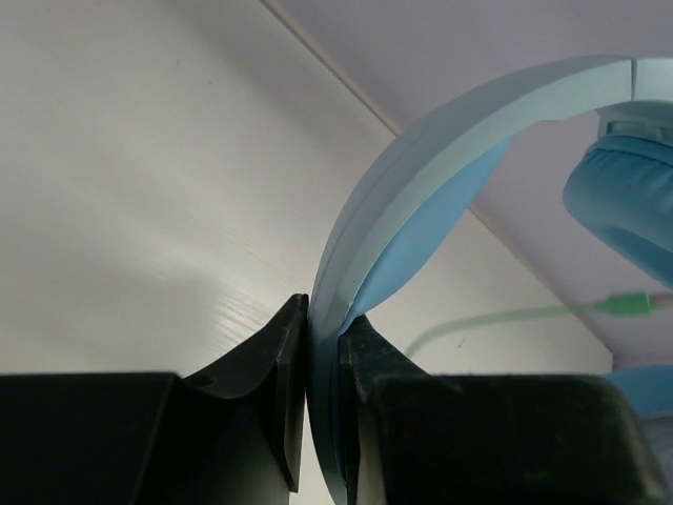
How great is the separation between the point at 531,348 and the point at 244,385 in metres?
0.66

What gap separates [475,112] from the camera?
0.10m

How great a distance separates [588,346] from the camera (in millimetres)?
759

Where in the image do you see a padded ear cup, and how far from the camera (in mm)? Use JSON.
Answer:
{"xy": [631, 201], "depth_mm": 121}

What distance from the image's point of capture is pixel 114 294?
30.4cm

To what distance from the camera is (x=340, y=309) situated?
0.10 metres

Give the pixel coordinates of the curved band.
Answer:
(420, 158)

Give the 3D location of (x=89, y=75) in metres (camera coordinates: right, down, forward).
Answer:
(-0.195, -0.143, 0.318)

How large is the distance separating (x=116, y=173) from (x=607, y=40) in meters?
0.43

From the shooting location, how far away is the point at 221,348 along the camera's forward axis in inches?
13.62

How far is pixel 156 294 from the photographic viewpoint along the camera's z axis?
32.1 cm

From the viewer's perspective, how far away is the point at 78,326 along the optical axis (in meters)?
0.29

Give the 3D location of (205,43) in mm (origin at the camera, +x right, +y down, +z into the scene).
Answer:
(-126, -202, 384)

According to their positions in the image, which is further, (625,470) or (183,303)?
(183,303)

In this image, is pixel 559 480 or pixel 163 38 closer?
pixel 559 480

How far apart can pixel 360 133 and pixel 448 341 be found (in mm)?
280

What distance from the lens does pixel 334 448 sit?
11.3cm

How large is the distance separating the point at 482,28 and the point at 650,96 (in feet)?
1.12

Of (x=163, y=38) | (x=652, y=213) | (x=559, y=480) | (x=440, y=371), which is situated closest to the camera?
(x=559, y=480)
